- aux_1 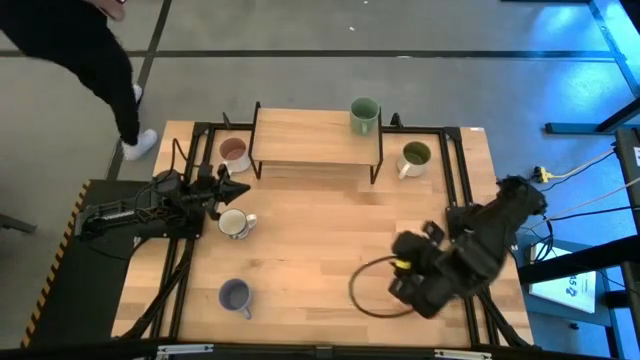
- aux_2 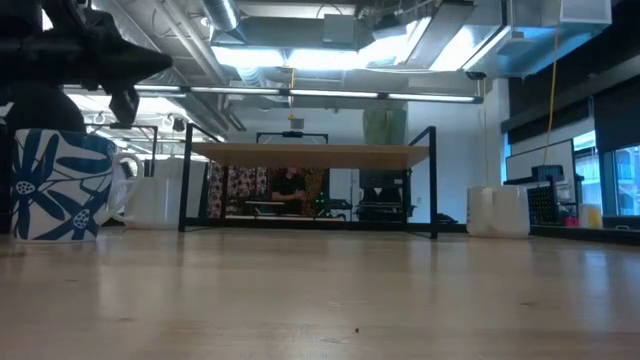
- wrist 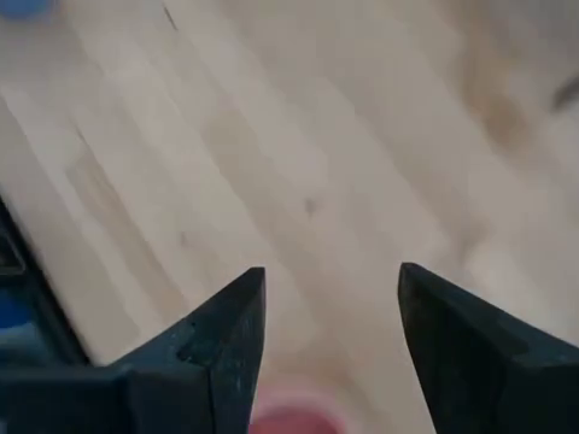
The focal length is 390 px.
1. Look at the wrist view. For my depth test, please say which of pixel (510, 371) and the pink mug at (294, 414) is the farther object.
The pink mug at (294, 414)
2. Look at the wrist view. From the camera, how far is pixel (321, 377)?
341mm
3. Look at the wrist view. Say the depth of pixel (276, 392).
341mm
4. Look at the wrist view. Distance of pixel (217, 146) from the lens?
375mm
